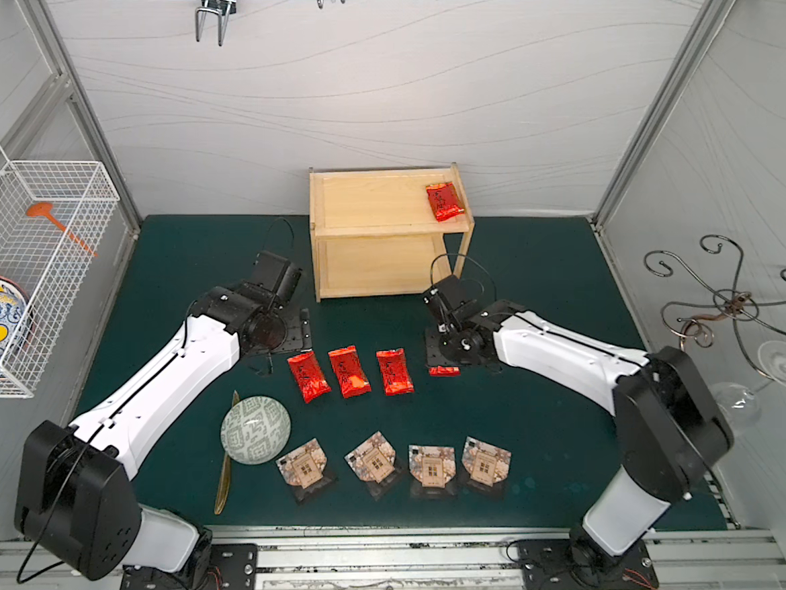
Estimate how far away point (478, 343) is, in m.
0.664
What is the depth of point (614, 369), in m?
0.510
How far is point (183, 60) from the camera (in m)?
0.949
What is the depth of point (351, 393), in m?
0.935
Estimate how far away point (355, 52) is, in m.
0.938
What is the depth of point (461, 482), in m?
0.833
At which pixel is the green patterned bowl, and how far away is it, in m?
(254, 431), 0.883 m
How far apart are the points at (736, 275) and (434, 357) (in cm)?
46.1
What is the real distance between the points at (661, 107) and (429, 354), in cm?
71.5
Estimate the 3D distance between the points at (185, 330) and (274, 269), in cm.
15.1
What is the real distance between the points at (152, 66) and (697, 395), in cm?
101.9
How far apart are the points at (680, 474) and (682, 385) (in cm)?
8.3
